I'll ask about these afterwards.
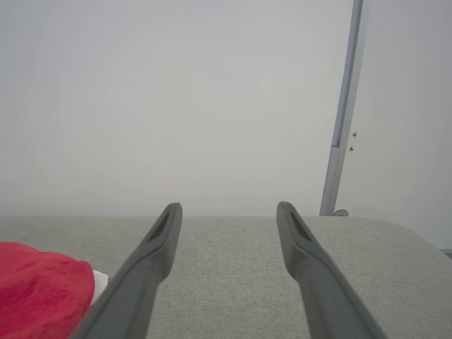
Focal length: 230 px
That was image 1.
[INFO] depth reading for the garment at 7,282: 19.6 cm
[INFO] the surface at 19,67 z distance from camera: 48.8 cm
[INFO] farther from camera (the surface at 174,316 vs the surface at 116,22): the surface at 116,22
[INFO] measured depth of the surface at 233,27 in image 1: 47.5 cm
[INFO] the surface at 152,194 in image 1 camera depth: 59.9 cm
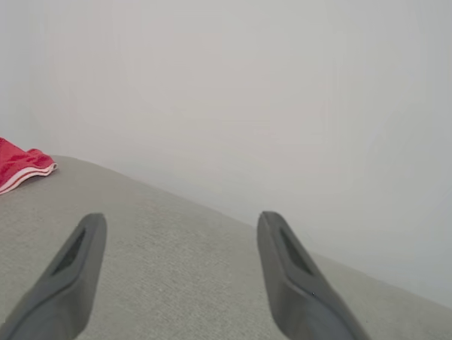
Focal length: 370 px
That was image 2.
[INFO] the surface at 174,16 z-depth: 59.4 cm
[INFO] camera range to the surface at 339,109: 53.3 cm
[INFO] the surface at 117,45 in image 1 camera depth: 48.0 cm
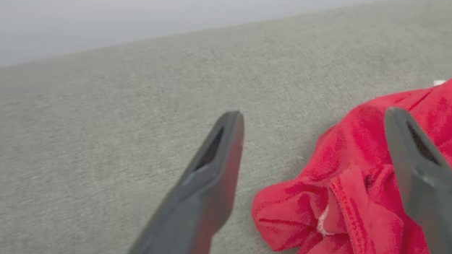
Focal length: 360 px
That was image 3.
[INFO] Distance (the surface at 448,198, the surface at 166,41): 34.9 cm
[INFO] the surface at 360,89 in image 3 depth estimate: 30.3 cm
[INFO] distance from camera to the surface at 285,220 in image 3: 21.4 cm
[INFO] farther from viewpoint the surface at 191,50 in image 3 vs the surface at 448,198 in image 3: the surface at 191,50 in image 3
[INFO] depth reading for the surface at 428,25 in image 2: 46.1 cm
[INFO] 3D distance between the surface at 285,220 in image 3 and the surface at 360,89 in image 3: 14.9 cm
